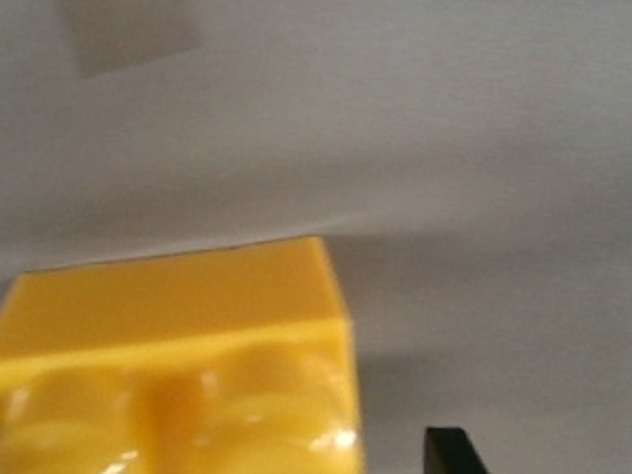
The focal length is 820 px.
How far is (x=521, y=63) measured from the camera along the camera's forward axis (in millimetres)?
162

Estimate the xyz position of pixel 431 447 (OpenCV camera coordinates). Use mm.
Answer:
(20, 36, 149)

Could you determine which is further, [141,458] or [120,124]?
[120,124]

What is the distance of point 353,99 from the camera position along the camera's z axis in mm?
160

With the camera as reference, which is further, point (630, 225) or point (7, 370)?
point (630, 225)

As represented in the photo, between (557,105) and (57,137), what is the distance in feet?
0.33

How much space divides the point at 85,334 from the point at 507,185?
0.09m

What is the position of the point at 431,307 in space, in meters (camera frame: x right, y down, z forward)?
(0.024, 0.014, 0.178)

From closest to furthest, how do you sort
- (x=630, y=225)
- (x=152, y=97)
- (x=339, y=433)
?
(x=339, y=433) → (x=152, y=97) → (x=630, y=225)

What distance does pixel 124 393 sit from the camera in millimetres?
132

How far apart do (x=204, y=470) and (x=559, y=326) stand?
0.305ft

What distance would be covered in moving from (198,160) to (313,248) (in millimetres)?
29

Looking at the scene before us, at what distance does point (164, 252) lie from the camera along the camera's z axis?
16.5 centimetres

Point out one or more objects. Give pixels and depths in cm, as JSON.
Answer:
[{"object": "yellow block", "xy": [175, 416], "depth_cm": 13.5}]

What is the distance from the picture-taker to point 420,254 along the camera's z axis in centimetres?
17.4

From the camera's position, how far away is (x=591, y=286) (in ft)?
0.60

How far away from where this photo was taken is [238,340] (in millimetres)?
136

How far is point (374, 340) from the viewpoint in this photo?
0.588 ft
